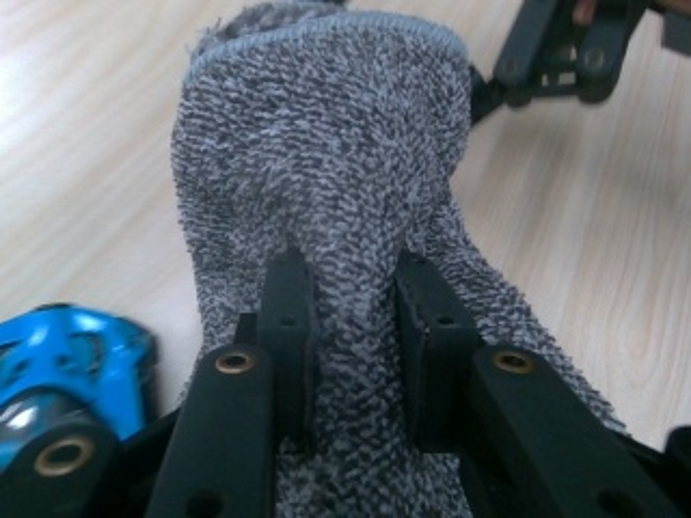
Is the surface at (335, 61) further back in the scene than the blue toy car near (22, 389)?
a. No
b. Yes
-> a
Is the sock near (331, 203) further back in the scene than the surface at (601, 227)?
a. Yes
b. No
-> b
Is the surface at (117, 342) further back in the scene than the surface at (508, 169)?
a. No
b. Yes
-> a
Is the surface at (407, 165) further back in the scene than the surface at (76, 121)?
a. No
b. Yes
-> a
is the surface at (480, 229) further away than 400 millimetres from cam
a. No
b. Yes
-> a
